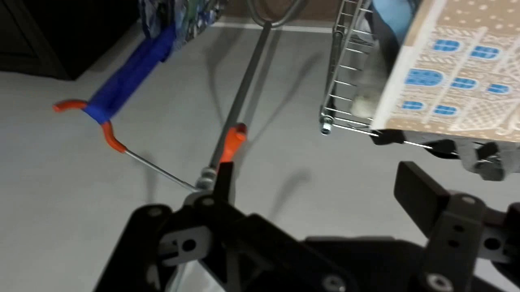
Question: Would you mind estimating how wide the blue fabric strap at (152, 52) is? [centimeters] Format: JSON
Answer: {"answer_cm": 4.8}

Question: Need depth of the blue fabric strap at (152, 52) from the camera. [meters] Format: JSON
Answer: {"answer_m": 0.619}

